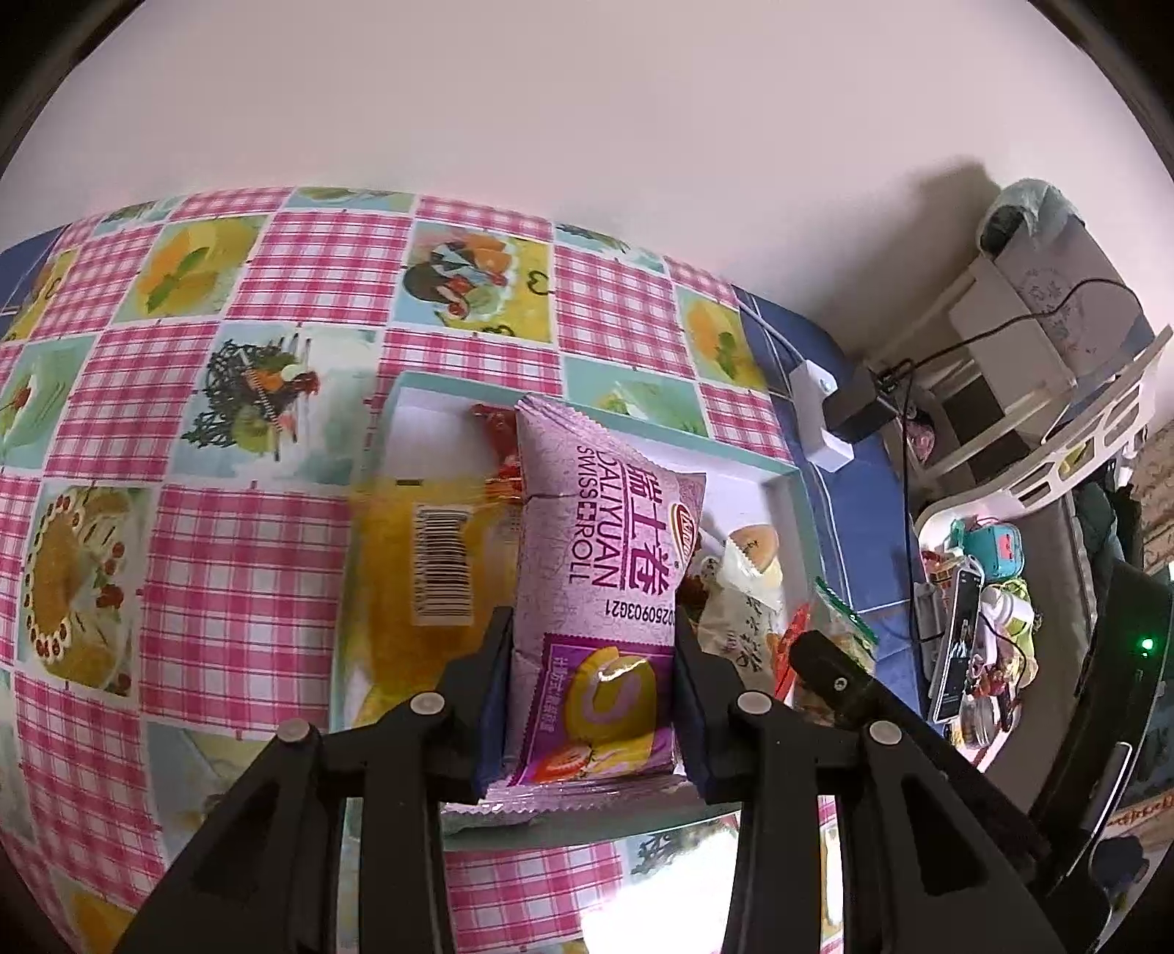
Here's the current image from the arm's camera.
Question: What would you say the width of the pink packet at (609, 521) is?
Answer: 34 millimeters

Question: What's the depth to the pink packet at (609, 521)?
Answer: 96 millimeters

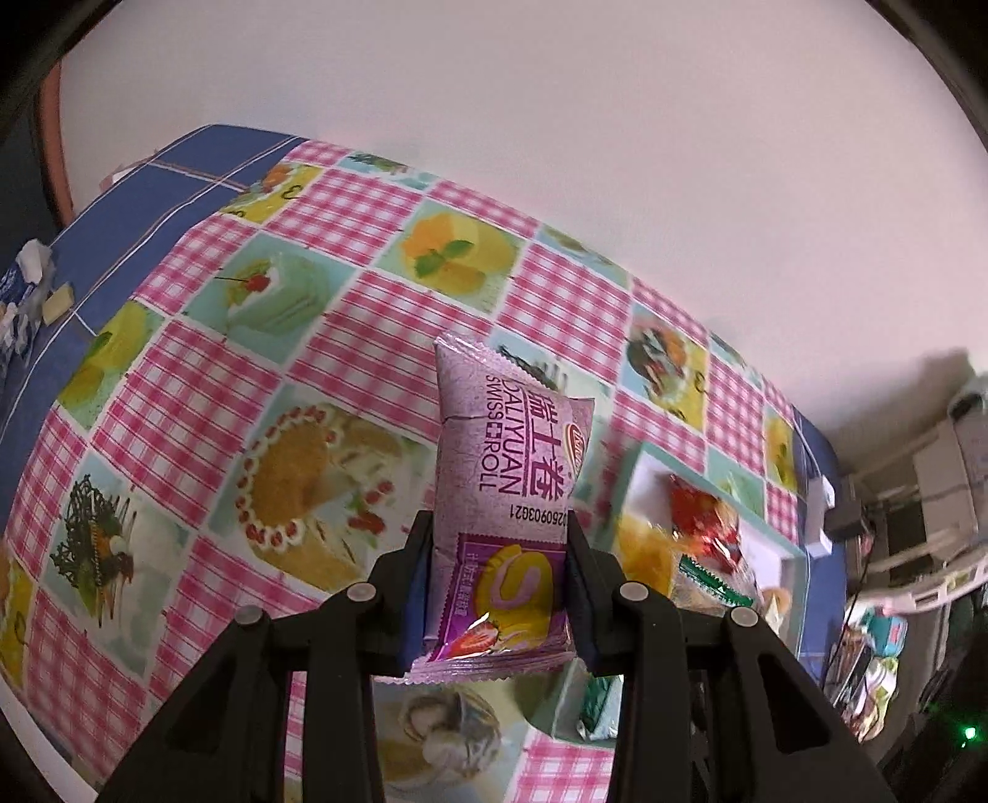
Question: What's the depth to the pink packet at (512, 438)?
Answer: 97 millimeters

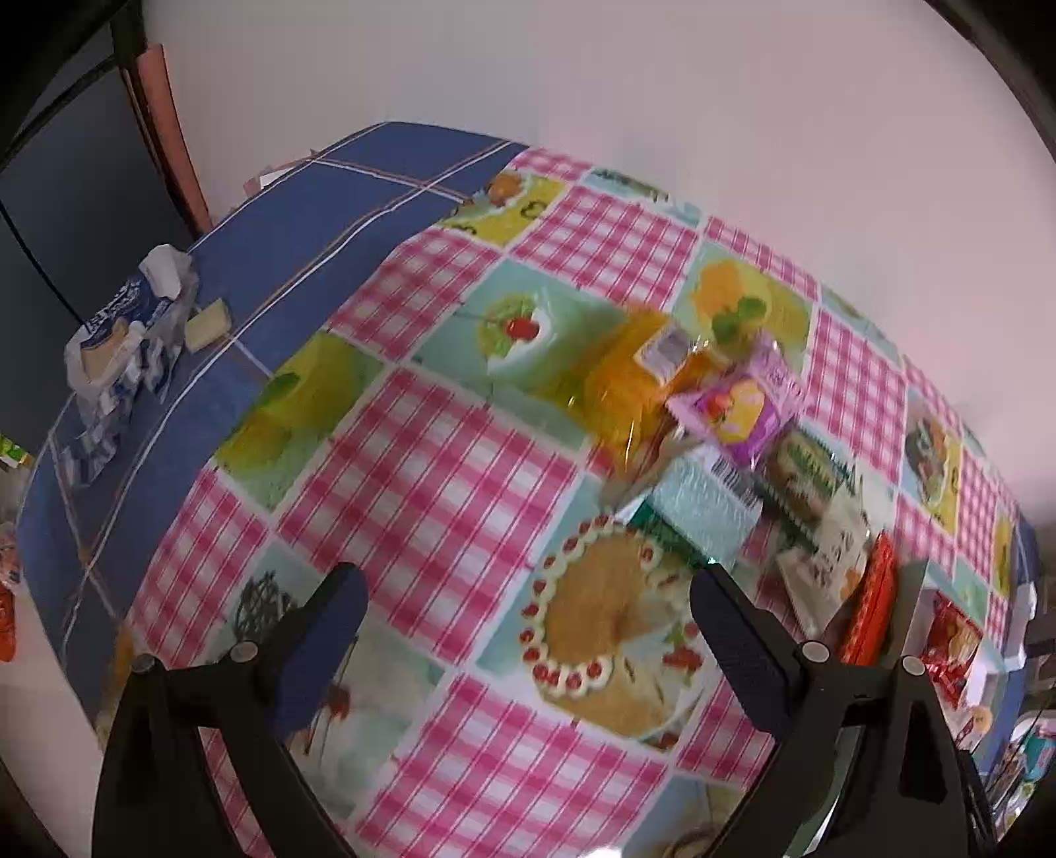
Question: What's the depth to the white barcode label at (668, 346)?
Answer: 196 millimeters

